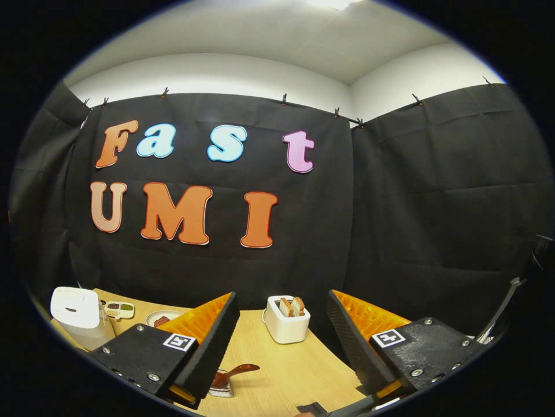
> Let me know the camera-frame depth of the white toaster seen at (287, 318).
roughly 51.7 centimeters
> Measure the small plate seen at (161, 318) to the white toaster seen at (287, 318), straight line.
roughly 57.5 centimeters
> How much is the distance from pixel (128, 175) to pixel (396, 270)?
roughly 148.0 centimeters
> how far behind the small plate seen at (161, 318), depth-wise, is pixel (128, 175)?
roughly 18.4 centimeters
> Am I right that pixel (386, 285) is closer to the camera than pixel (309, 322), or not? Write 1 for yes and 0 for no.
1
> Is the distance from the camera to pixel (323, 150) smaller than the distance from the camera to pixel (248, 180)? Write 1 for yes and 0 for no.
0
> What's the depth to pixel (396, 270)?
roughly 71.2 centimeters
